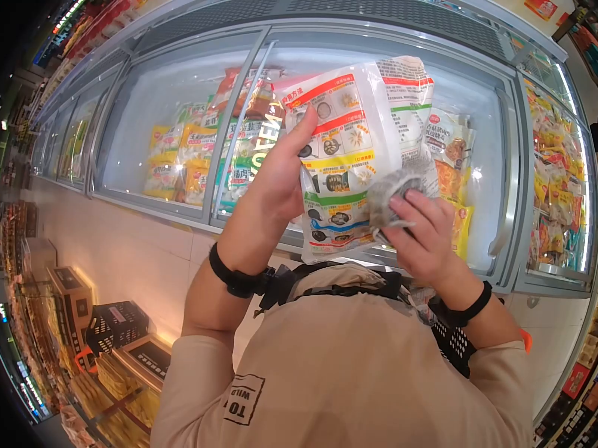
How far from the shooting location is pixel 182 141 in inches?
34.01

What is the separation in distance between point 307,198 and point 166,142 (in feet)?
2.998

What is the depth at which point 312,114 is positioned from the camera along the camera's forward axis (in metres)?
0.221

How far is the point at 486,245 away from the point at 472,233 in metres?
0.109

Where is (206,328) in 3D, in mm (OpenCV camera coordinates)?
(-132, 143, 279)

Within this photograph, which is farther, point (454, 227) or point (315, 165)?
point (454, 227)

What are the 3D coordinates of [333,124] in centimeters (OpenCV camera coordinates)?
(3.3, -10.1, 21.6)

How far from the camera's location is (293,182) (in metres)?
0.249

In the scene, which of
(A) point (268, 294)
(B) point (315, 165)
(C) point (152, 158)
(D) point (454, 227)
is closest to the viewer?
(B) point (315, 165)

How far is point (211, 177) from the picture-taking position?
1.855ft

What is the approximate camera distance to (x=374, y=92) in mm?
186

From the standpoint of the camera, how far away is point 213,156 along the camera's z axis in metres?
0.558

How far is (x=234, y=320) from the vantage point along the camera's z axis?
0.306m

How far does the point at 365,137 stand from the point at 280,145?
87mm

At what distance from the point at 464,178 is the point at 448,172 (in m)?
0.068

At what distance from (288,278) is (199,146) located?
80.7cm

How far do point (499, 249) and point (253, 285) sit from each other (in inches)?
22.91

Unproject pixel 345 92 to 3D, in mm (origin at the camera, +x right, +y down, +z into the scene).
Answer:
(41, -127, 193)

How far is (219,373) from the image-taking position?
213 mm

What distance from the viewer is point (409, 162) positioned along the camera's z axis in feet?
0.702

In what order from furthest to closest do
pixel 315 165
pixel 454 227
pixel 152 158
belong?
pixel 152 158 → pixel 454 227 → pixel 315 165

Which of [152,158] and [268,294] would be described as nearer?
[268,294]

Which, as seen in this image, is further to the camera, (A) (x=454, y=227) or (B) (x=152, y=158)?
(B) (x=152, y=158)
